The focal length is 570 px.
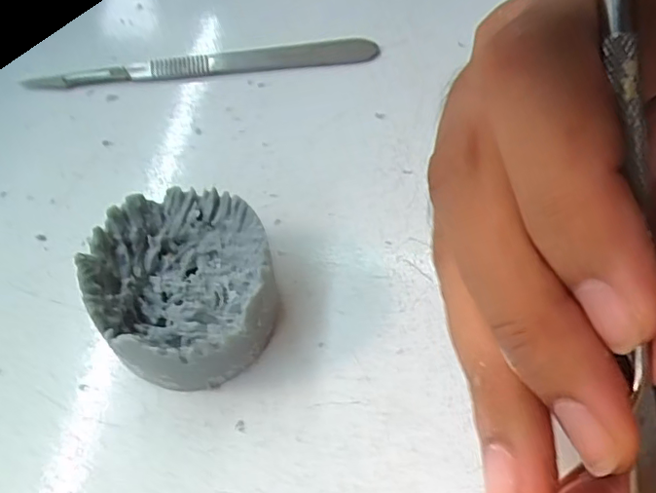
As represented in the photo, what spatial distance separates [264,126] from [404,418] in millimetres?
116

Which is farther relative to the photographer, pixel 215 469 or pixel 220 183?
pixel 220 183

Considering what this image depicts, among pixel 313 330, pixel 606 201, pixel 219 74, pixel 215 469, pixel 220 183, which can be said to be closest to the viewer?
pixel 606 201

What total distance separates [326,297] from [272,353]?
0.080 ft

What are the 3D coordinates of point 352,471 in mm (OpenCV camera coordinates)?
(6, 58, 150)

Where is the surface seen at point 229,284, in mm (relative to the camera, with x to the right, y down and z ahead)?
(-29, 11, 168)

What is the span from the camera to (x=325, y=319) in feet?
0.569

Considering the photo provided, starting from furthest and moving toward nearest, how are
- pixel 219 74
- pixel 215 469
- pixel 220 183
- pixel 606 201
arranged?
pixel 219 74
pixel 220 183
pixel 215 469
pixel 606 201

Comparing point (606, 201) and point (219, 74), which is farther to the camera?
point (219, 74)

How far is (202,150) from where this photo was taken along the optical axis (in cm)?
21.0

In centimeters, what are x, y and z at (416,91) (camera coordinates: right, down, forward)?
(3.5, -6.1, 22.7)

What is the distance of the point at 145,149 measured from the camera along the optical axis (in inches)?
8.19

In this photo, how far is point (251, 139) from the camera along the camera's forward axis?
0.212m

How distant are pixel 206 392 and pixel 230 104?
11.4cm

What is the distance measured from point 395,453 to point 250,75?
154 mm

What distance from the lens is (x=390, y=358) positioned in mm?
167

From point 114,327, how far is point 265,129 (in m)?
0.096

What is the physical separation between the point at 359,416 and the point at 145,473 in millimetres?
58

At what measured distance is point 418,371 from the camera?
0.165 m

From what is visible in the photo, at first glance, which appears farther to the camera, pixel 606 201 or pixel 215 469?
pixel 215 469

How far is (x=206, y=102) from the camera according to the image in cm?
22.2

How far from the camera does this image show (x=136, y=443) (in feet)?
0.500

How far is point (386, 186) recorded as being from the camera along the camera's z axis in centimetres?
20.1
